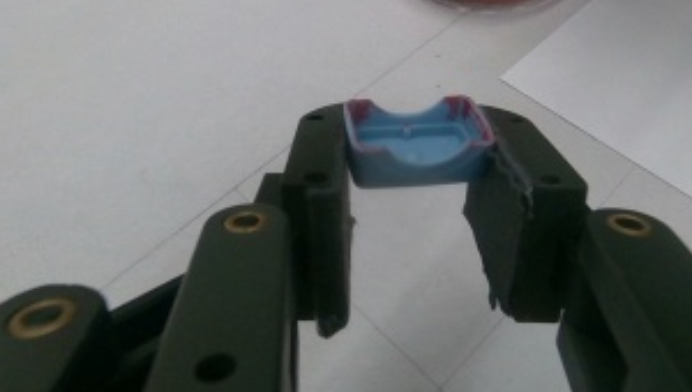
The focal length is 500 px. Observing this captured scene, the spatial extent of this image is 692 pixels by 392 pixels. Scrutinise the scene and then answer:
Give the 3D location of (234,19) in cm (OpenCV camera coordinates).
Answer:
(-4.8, -7.7, 22.1)

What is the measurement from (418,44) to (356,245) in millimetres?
93

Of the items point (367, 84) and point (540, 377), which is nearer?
point (540, 377)

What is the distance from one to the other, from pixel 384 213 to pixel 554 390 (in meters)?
0.071

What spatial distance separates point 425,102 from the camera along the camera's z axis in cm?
18.4

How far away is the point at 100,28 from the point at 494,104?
0.569ft

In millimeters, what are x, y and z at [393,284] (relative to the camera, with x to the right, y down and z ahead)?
(14, 26, 148)

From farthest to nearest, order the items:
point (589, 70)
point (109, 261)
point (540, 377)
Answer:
point (589, 70)
point (109, 261)
point (540, 377)

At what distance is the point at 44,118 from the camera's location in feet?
0.653

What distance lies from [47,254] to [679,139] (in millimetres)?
213

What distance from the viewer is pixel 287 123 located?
0.186 meters

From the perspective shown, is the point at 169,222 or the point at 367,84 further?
the point at 367,84

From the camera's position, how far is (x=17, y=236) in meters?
0.171

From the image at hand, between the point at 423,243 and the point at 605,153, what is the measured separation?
7.1 cm

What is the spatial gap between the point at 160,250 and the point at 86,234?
0.027m

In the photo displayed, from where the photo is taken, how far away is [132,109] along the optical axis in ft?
0.647

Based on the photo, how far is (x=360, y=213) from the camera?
162 mm

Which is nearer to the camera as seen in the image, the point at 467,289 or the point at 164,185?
the point at 467,289

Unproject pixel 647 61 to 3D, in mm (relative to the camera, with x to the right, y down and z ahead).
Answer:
(115, -52, 184)

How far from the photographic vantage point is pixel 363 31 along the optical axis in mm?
209

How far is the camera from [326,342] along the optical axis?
14.1 cm

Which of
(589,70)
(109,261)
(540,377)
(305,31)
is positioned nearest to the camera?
(540,377)

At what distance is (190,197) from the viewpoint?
6.79 inches
